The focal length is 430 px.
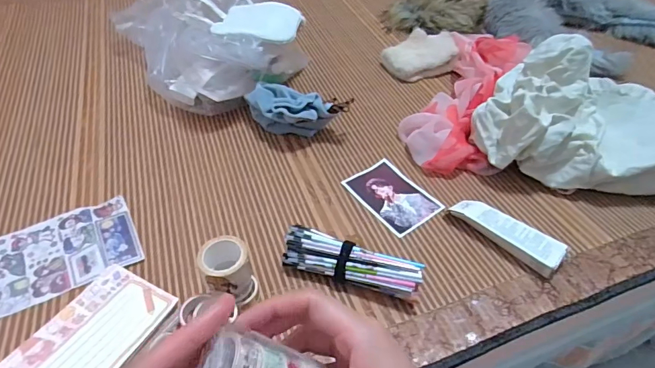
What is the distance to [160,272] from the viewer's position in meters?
0.440

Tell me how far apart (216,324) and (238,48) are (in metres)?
0.417

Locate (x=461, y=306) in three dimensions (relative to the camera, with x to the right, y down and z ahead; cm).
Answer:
(12.9, 11.7, 41.0)

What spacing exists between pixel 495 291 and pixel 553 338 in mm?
181

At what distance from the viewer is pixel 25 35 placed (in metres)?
0.760

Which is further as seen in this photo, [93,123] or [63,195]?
[93,123]

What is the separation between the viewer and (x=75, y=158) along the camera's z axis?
55.8 centimetres

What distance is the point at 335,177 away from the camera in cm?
54.1

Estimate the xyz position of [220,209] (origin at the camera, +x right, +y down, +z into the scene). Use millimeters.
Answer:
(-123, 29, 504)

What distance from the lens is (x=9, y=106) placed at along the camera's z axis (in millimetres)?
629

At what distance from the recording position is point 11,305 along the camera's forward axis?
407mm

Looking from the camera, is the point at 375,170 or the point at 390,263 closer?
the point at 390,263

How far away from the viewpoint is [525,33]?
2.485ft

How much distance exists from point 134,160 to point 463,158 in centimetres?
42.2

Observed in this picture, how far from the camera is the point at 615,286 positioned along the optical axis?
16.57 inches

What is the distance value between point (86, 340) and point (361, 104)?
461mm

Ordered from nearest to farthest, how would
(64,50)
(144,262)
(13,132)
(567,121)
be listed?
(144,262), (567,121), (13,132), (64,50)

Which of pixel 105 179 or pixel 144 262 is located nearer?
pixel 144 262

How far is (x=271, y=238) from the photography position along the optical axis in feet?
1.543

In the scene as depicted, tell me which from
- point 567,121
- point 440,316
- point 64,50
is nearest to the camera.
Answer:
point 440,316

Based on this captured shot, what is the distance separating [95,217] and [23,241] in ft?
0.225

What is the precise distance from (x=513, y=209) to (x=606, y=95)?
0.235 meters

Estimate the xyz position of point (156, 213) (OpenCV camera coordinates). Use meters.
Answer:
(-0.191, 0.033, 0.493)
